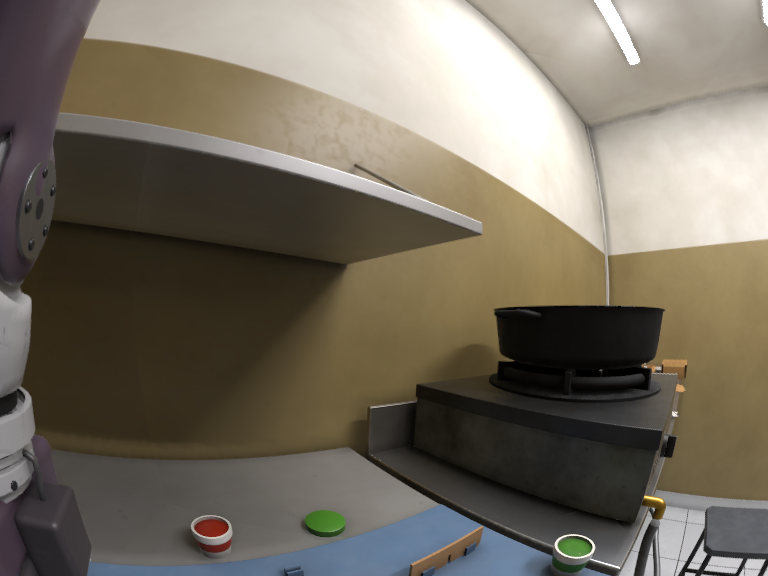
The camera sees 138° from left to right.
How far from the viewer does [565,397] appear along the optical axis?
17.97 inches

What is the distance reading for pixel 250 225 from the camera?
1.229ft

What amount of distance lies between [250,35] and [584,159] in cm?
198.2

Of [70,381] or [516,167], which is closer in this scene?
[70,381]

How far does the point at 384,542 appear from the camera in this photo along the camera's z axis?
28.3 centimetres

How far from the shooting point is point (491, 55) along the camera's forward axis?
1.08 meters

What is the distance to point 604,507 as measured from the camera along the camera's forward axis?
285mm

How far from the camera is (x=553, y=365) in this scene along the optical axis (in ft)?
1.67

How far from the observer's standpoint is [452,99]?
870mm

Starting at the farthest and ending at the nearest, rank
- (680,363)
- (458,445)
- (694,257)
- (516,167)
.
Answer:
(694,257)
(680,363)
(516,167)
(458,445)

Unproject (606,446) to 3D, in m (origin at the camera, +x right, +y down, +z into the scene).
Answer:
(0.292, 0.208, 0.311)

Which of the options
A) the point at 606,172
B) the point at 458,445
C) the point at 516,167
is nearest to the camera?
the point at 458,445

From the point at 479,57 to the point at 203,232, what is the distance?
1227mm

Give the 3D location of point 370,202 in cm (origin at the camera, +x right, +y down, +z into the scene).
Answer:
(-1.2, -7.9, 28.8)

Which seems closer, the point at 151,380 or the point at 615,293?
the point at 151,380

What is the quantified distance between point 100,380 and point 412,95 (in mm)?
953

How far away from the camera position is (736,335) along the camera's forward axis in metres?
0.97

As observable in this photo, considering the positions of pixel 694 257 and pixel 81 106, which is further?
pixel 694 257

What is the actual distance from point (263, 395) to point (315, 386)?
0.10 m

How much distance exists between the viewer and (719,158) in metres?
1.05

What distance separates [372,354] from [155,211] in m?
0.48

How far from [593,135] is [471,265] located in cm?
194.6

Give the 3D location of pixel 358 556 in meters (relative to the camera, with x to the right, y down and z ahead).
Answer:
(-0.027, 0.285, 0.254)
